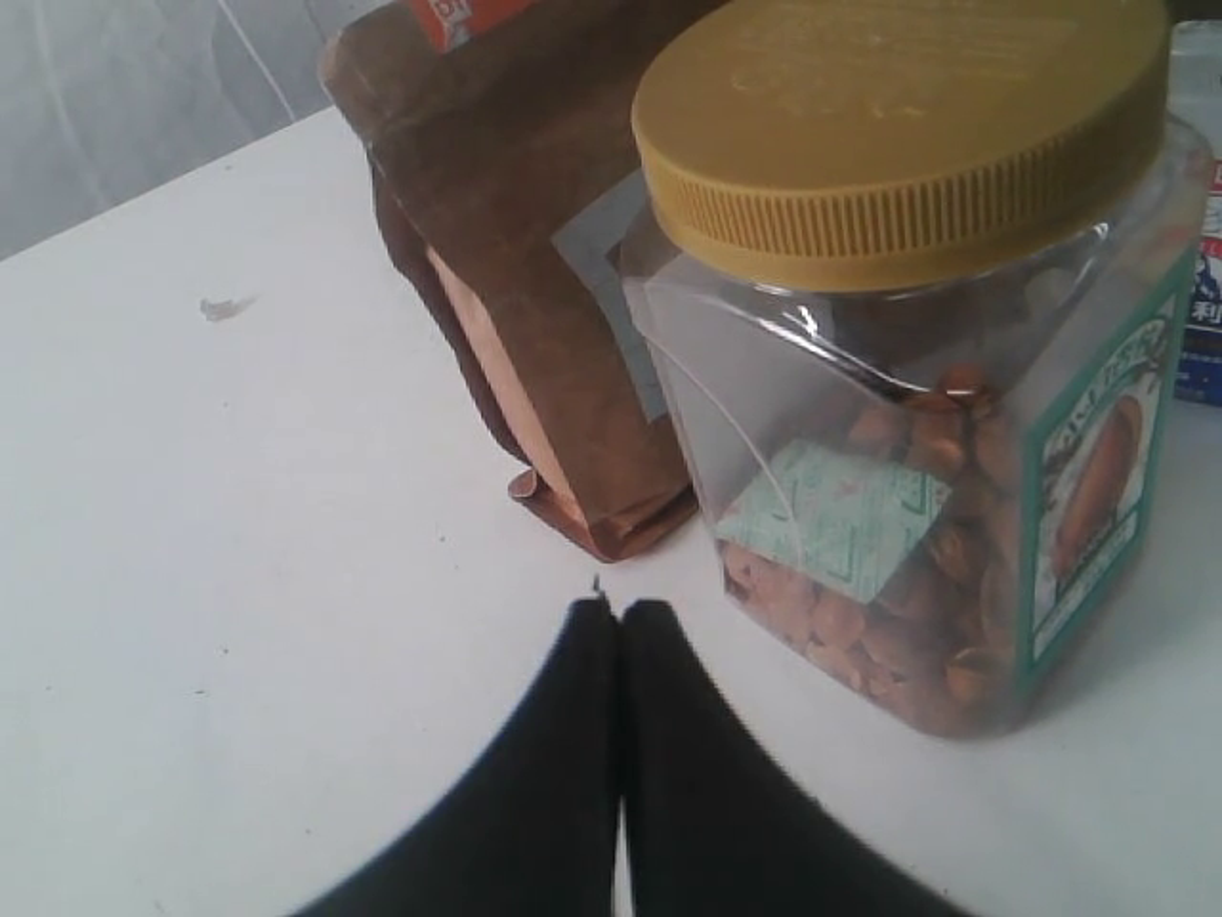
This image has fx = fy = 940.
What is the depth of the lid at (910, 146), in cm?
14.3
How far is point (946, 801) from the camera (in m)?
0.220
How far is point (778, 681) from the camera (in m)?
0.255
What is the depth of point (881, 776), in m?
0.228
